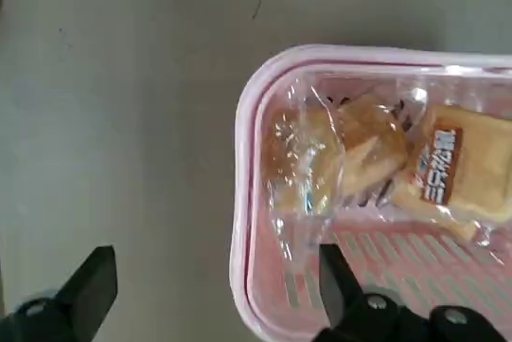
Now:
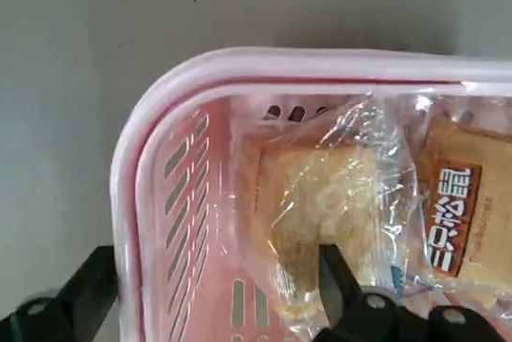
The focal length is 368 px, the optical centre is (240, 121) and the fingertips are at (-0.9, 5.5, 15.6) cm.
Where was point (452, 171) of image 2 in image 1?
[443, 132]
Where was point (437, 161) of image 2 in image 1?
[433, 126]
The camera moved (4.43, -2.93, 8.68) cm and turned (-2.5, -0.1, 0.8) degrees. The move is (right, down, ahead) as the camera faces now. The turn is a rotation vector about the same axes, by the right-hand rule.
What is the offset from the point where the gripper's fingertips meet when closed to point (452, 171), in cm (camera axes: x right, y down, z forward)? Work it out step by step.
Same point in image 1: (443, 132)
Lens distortion: small
With the camera's turn undone = (443, 132) rotated by (2.5, 0.1, -0.8) degrees = (444, 113)
Shift in y = 113 − 171 = -58 px
Pixels from centre = 113 − 121 = -8 px
Depth = (focal length × move down − pixels from centre × move ahead) ÷ shift = (368 × (-2.93) − (-8) × 8.68) ÷ (-58) = (-1078.24 − (-69.44)) ÷ (-58) = -1008.8 ÷ (-58) = 17.4 cm
Right of the camera ≈ 10.2 cm
Down from the camera ≈ 2.4 cm
From the fingertips = (right, down, depth) − fingertips = (10.2, 2.4, 17.4) − (-0.9, 5.5, 15.6) = (11.1, -3.1, 1.8) cm
Is that point where the fingertips would close? no
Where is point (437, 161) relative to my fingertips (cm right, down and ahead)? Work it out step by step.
Same point in image 1: (433, 126)
Lens distortion: small
With the camera's turn undone = (433, 126) rotated by (2.5, 0.1, -0.8) degrees = (434, 107)
Shift in y = 107 − 161 = -54 px
Pixels from centre = 107 − 121 = -14 px
Depth = (focal length × move down − pixels from centre × move ahead) ÷ shift = (368 × (-2.93) − (-14) × 8.68) ÷ (-54) = (-1078.24 − (-121.52)) ÷ (-54) = -956.72 ÷ (-54) = 17.7 cm
Right of the camera = (x − centre x) × depth ÷ focal length = (437 − 240) × 17.7 ÷ 368 = 9.5 cm
Down from the camera = (y − centre y) × depth ÷ focal length = (161 − 121) × 17.7 ÷ 368 = 1.9 cm
From the fingertips = (right, down, depth) − fingertips = (9.5, 1.9, 17.7) − (-0.9, 5.5, 15.6) = (10.4, -3.6, 2.1) cm
Is that point where the fingertips would close? no
